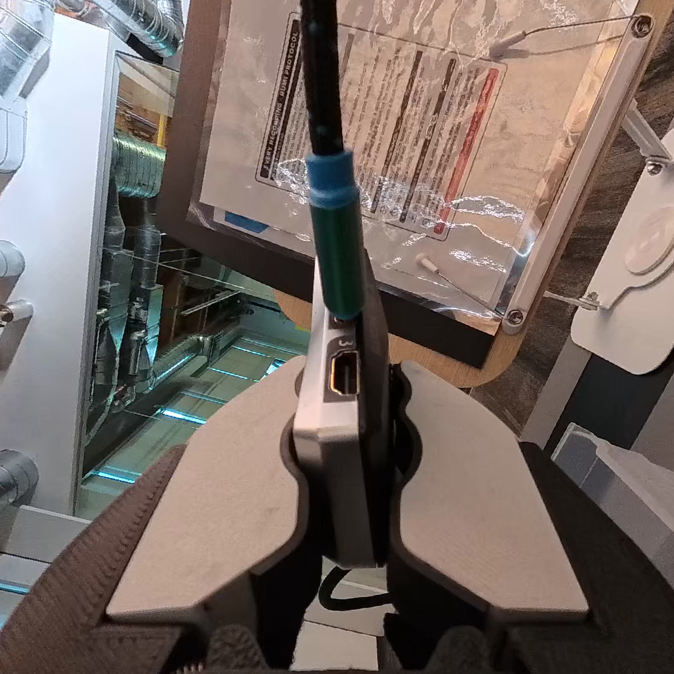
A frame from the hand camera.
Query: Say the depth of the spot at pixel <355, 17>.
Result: 379 millimetres
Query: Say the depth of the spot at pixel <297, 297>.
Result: 431 millimetres
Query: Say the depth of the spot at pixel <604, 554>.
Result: 65 millimetres
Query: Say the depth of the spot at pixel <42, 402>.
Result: 2934 millimetres
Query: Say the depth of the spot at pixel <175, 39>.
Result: 3175 millimetres
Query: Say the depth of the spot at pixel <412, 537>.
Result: 69 millimetres
